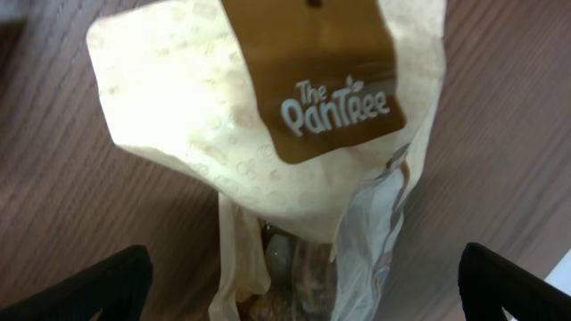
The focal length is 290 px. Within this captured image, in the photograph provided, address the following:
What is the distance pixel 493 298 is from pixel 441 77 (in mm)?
110

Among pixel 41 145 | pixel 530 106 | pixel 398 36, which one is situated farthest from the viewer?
pixel 530 106

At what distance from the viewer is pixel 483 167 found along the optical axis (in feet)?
0.660

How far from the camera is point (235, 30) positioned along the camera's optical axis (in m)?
0.096

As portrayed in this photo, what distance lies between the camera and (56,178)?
112mm

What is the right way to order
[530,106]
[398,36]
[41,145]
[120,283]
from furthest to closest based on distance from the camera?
[530,106] > [398,36] > [41,145] > [120,283]

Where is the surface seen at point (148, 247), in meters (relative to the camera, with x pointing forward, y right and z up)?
(0.136, -0.066, -0.041)

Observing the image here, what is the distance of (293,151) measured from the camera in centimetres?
9.6

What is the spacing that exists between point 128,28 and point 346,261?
12.2cm

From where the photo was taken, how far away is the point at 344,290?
130mm

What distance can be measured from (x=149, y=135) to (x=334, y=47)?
73 millimetres

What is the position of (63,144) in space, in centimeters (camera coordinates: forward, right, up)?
(10.8, -8.5, 0.6)

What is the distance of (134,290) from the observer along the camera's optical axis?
0.290ft

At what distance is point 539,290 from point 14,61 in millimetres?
162

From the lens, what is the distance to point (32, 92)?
99mm

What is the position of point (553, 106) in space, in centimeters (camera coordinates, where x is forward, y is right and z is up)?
(20.4, 18.9, 3.9)

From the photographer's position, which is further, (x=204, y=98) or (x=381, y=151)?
(x=381, y=151)

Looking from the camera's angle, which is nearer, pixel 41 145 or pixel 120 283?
pixel 120 283

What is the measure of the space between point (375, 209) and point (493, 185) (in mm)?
119

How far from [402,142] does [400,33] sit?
0.049 m

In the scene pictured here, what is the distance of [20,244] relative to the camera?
0.116 m

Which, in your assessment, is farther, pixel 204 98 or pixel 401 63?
pixel 401 63

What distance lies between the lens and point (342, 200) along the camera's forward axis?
0.100 meters
